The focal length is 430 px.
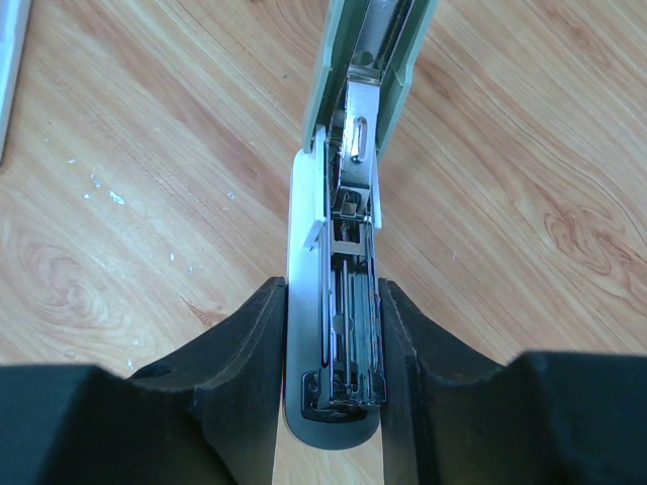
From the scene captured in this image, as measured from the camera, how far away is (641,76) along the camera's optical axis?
0.756 ft

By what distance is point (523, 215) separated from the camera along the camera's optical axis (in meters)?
0.223

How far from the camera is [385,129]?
140mm

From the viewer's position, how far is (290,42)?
21.5 cm

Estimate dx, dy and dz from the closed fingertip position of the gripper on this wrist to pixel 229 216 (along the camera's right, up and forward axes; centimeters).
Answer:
(-4.1, 3.0, 6.1)

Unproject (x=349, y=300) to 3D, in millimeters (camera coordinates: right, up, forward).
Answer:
(7, -16, 121)

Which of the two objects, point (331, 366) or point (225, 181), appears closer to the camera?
point (331, 366)

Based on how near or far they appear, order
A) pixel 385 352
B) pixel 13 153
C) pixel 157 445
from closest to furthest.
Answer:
1. pixel 157 445
2. pixel 385 352
3. pixel 13 153

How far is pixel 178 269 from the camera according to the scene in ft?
0.683

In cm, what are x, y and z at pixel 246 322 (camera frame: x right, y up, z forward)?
(-1.8, -1.9, 10.4)

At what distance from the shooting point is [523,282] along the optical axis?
0.222m

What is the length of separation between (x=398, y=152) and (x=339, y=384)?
13.9 centimetres

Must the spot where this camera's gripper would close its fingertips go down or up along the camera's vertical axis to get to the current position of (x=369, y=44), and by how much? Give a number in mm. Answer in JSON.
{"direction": "up", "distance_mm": 75}

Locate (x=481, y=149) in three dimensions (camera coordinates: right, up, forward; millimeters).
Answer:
(82, 48, 222)

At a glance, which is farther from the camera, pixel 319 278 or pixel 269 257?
pixel 269 257

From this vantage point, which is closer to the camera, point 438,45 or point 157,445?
point 157,445

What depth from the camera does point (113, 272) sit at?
20.6 centimetres

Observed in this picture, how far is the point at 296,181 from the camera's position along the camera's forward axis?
0.478 feet

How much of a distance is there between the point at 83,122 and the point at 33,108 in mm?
23

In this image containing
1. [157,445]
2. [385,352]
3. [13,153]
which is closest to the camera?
[157,445]

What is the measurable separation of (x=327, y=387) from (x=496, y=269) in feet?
0.465

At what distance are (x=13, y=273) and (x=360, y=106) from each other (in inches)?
7.07

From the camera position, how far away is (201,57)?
0.212 m

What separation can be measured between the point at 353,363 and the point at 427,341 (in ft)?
0.095

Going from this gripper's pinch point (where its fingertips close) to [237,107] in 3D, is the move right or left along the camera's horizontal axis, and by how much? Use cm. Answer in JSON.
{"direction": "left", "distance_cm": 3.8}

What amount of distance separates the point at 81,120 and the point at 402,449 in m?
0.204

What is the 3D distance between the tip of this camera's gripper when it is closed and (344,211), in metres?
0.034
